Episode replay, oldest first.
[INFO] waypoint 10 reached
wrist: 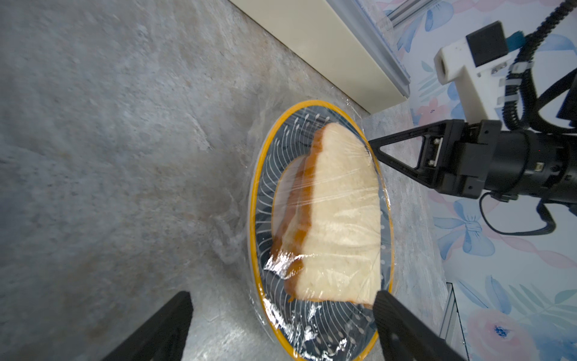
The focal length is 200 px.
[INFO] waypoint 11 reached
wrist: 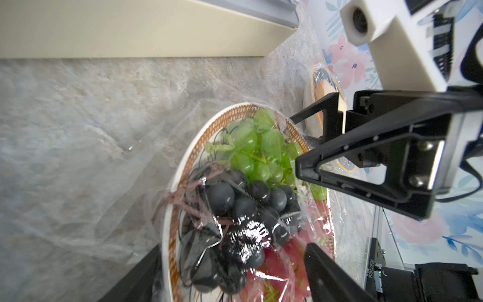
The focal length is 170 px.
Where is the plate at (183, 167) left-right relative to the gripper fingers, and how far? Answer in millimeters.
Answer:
30 to the left
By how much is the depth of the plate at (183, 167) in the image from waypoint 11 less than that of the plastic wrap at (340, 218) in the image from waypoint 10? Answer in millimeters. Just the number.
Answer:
61
